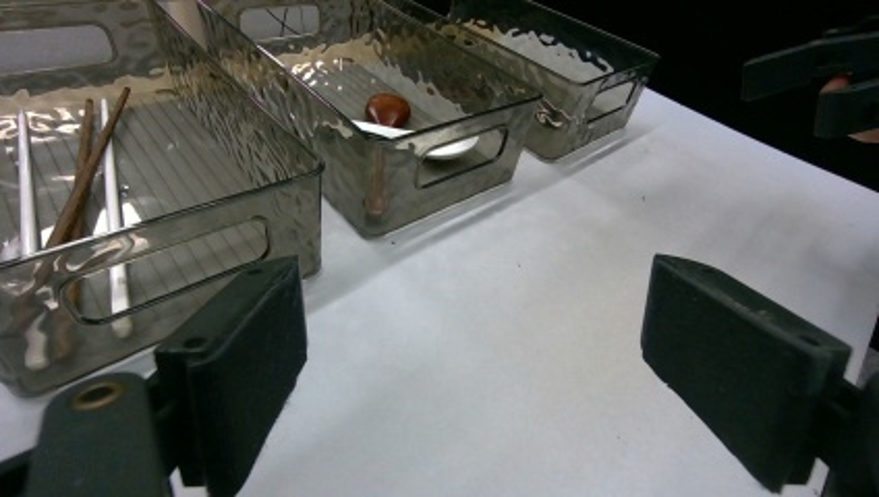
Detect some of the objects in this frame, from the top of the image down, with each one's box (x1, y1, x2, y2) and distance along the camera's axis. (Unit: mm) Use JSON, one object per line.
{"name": "clear gray plastic bin", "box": [0, 0, 323, 396], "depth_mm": 310}
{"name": "clear gray plastic bin", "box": [199, 0, 539, 236], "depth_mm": 472}
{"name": "clear gray plastic bin", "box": [388, 0, 659, 162], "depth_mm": 392}
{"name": "brown wooden chopstick", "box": [46, 87, 131, 246], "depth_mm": 262}
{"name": "brown wooden spoon", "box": [365, 93, 410, 128], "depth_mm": 394}
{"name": "brown wooden chopstick", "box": [75, 97, 95, 182], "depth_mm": 307}
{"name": "white chopstick", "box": [102, 99, 133, 338], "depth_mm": 237}
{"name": "white chopstick", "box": [19, 110, 50, 371], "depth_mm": 182}
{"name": "white spoon", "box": [352, 120, 479, 159], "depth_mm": 360}

